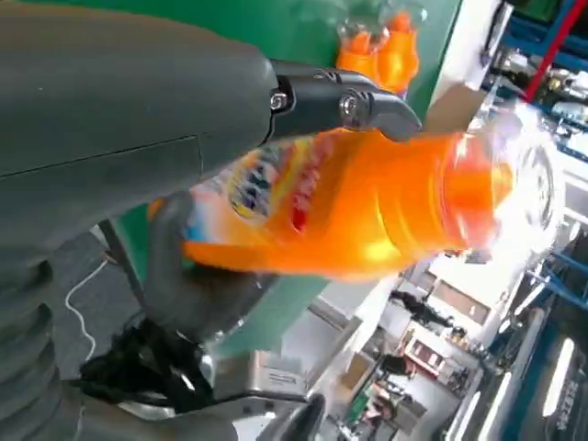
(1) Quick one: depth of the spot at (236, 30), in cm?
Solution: About 34.8cm.
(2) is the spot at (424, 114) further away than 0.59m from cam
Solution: Yes.
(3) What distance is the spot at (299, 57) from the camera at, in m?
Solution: About 0.427m.
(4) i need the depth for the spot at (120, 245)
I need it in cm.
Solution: About 37.4cm.
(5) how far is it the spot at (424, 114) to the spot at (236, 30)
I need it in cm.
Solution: About 57.1cm.
